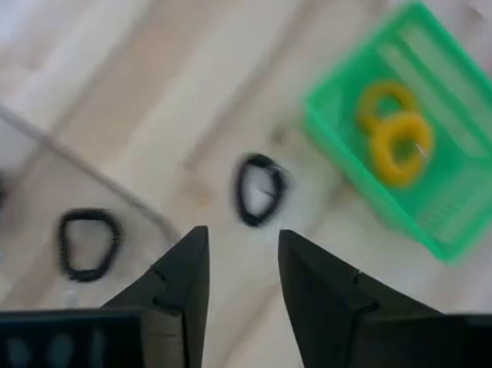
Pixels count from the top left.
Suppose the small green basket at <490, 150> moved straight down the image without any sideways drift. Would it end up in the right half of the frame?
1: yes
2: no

1: yes

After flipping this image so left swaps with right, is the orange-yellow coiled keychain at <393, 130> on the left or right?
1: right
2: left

2: left

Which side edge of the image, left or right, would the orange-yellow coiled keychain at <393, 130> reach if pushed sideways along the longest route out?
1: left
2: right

1: left

